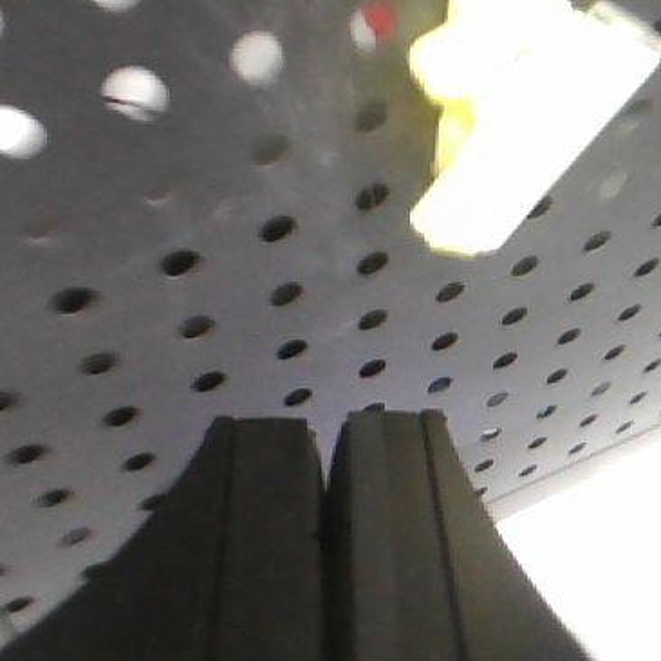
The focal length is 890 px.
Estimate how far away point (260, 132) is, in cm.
13.5
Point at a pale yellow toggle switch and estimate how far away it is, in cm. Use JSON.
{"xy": [519, 93], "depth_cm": 12.7}
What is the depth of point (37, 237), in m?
0.132
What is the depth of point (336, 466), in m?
0.101
